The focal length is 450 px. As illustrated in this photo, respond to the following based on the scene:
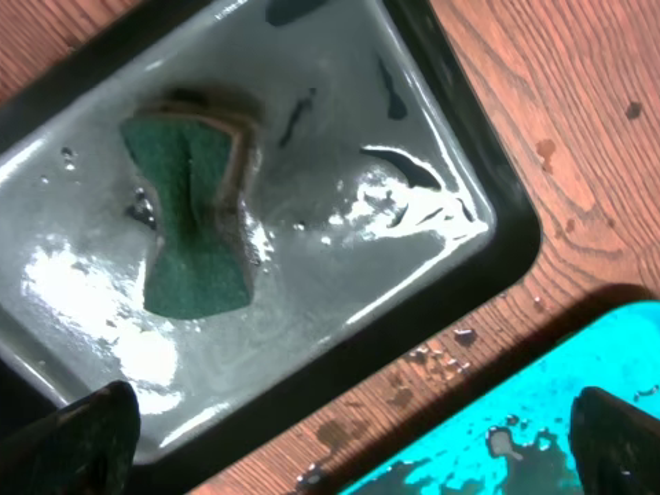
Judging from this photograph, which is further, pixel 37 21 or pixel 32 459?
pixel 37 21

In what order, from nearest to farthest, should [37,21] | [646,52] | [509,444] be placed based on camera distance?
[37,21]
[646,52]
[509,444]

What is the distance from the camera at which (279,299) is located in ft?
0.80

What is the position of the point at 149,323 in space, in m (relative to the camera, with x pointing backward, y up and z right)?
(-0.241, -0.040, -0.095)

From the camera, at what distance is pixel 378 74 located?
21.2 cm

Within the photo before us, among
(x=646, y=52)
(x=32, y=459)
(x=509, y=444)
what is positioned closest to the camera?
(x=32, y=459)

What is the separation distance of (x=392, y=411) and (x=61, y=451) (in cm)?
23.2

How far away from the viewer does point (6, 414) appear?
8.78 inches

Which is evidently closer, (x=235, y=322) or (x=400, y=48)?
(x=400, y=48)

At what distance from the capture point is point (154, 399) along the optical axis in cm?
25.4

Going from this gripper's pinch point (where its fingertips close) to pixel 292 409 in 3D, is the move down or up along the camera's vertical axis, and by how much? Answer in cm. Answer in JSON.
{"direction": "down", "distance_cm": 5.1}

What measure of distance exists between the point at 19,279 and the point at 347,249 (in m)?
0.16

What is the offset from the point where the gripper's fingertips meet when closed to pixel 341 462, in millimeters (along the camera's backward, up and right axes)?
(-192, -105, 3)

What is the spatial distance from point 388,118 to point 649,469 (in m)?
0.18

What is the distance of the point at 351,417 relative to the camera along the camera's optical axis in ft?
0.91

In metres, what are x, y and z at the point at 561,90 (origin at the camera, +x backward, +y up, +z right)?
(-0.226, 0.083, 0.121)

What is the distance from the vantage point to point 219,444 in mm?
247

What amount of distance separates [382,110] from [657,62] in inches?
5.99

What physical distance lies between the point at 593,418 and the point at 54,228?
0.23 metres

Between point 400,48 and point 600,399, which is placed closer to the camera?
point 600,399

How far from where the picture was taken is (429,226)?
237 mm

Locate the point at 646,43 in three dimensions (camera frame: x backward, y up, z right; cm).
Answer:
(-22.3, 10.7, 16.6)

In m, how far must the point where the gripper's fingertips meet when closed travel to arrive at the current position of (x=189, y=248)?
0.13

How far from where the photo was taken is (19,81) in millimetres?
207

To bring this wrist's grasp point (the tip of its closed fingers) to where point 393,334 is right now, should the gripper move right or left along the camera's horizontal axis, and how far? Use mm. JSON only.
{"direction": "right", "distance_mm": 30}

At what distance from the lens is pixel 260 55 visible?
0.20 meters

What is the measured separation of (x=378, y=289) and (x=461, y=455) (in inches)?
5.38
